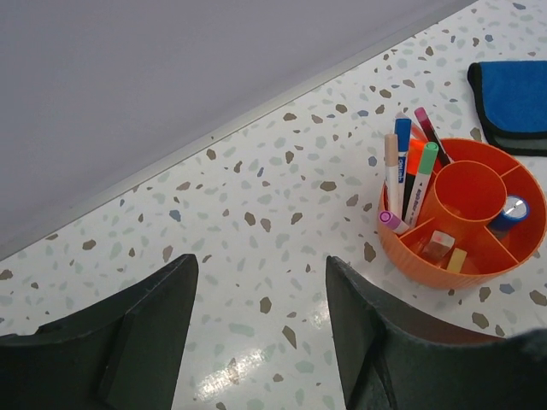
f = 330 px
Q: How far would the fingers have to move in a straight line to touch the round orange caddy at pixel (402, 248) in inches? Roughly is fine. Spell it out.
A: eight inches
